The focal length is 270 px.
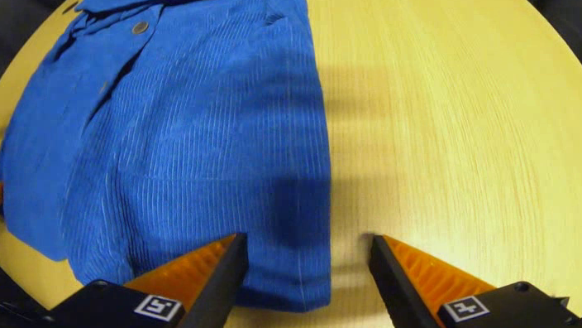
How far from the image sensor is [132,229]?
14.5cm

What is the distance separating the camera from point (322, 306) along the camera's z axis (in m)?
0.13

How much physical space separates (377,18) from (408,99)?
11.6cm

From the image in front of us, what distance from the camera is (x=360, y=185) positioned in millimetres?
159

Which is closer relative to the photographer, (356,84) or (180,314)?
(180,314)

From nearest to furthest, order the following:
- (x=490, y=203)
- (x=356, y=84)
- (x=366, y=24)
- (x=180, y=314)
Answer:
(x=180, y=314) < (x=490, y=203) < (x=356, y=84) < (x=366, y=24)

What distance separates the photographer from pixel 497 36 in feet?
0.66

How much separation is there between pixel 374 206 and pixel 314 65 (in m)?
0.12

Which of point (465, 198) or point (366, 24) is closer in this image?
point (465, 198)

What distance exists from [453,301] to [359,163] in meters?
0.11

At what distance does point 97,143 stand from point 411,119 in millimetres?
238

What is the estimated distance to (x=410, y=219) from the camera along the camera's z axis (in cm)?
14.8

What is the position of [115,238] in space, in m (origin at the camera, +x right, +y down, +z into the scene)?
(-0.115, 0.058, 0.140)

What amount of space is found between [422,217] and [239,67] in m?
0.18

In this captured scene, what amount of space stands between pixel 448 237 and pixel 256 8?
282 mm

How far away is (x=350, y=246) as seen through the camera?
146 millimetres

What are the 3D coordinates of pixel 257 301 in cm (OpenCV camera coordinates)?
(-2.0, 9.0, 13.3)

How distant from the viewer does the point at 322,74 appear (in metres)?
0.19

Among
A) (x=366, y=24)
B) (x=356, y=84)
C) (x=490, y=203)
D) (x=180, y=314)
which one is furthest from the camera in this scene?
(x=366, y=24)

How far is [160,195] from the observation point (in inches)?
6.08

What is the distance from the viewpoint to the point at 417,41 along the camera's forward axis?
0.661ft

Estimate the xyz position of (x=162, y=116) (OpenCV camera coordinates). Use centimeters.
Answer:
(-9.6, -3.8, 17.7)

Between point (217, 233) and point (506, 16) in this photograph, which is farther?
point (506, 16)
